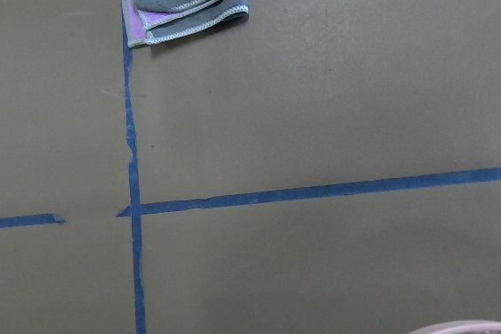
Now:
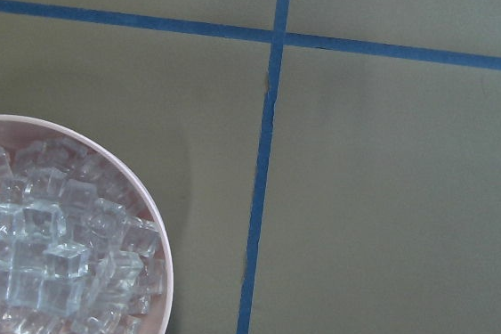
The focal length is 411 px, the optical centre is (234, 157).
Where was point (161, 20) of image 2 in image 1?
[500, 170]
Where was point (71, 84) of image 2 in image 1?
[420, 253]
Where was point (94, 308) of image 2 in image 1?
out of view
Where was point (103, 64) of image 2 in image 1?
[449, 227]
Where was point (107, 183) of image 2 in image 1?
out of view
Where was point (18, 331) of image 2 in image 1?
out of view
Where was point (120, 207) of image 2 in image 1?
out of view
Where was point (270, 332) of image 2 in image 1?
out of view
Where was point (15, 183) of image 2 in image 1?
out of view
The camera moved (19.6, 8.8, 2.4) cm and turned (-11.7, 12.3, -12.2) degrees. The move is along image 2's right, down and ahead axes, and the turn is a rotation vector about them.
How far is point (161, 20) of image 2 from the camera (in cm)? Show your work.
Same point in image 1: (500, 170)
Lens distortion: small
With the camera's turn undone = (500, 170) rotated by (11.7, -12.3, 12.2) degrees = (390, 131)
Shift in x = 390 − 161 = 229 px
Pixels from centre = 390 − 234 = 156 px
Depth = (focal length × move right − pixels from centre × move ahead) / shift = (411 × 19.6 − 156 × 2.4) / 229 = (8055.6 − 374.4) / 229 = 7681.2 / 229 = 33.5 cm
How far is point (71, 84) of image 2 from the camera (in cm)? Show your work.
Same point in image 1: (420, 253)
Lens distortion: small
With the camera's turn undone = (420, 253) rotated by (11.7, -12.3, 12.2) degrees = (305, 189)
Shift in x = 305 − 71 = 234 px
Pixels from centre = 305 − 234 = 71 px
Depth = (focal length × move right − pixels from centre × move ahead) / shift = (411 × 19.6 − 71 × 2.4) / 234 = (8055.6 − 170.4) / 234 = 7885.2 / 234 = 33.7 cm
